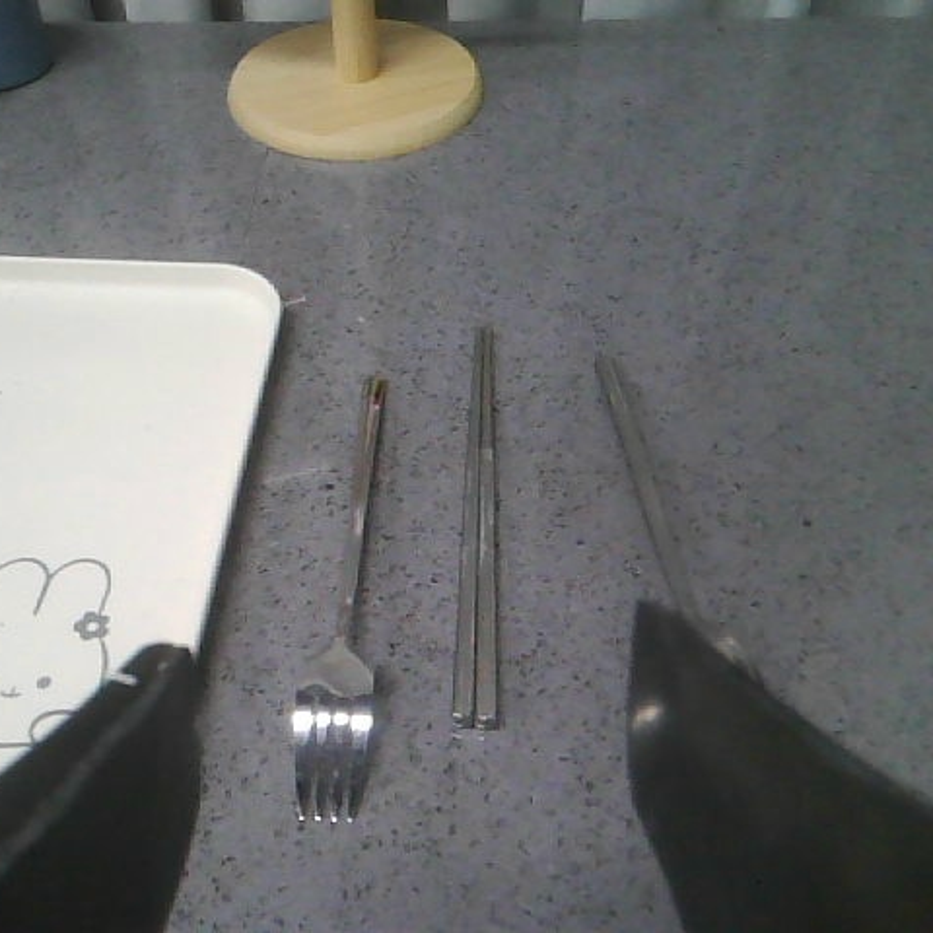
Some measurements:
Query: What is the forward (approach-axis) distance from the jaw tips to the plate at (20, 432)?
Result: approx. 0.265 metres
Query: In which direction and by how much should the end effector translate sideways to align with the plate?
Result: 0.158 metres to the left
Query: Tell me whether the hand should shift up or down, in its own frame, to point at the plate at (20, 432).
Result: down
